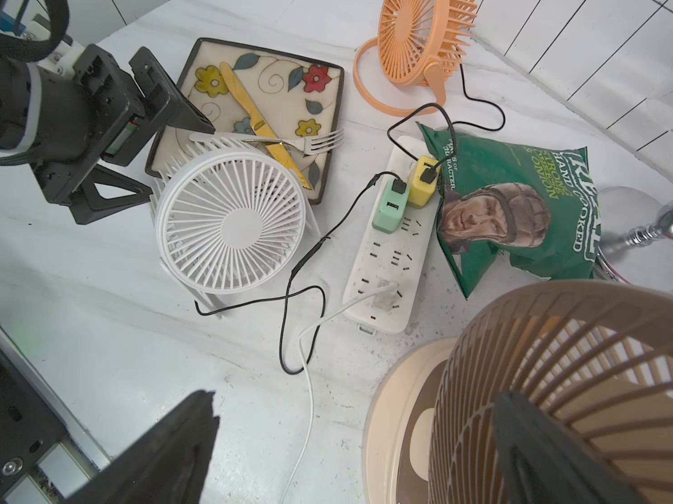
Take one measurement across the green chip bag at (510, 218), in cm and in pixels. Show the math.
True span ≈ 18.1 cm
Opposite edges: (438, 212), (599, 226)
Span in the image = √((599 - 438)² + (226 - 212)²) = 162 px
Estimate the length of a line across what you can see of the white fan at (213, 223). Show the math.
True span ≈ 11.6 cm
Opposite edges: (167, 270), (276, 162)
Span in the image = √((276 - 167)² + (270 - 162)²) = 153 px
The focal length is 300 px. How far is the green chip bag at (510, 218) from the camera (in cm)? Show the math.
Distance = focal length · true span / span in the image = 300 · 18.1 / 162 = 33.5 cm
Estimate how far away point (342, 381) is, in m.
0.32
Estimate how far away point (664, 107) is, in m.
0.44
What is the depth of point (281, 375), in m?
0.32
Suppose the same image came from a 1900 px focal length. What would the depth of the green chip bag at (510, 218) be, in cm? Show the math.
Distance = focal length · true span / span in the image = 1900 · 18.1 / 162 = 212.3 cm
